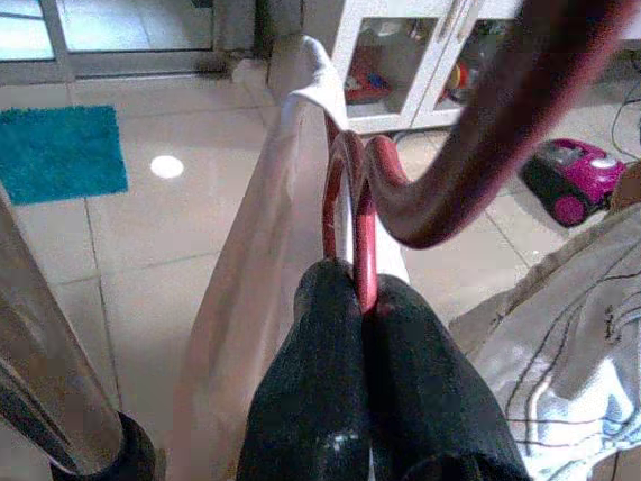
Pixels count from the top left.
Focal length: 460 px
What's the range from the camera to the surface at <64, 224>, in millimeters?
980 mm
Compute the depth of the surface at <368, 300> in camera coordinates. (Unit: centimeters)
8 cm
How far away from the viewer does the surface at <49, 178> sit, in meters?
1.05 m
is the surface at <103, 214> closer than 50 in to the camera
yes
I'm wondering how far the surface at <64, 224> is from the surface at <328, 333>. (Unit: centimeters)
107 cm
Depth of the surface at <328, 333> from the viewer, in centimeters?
7 cm
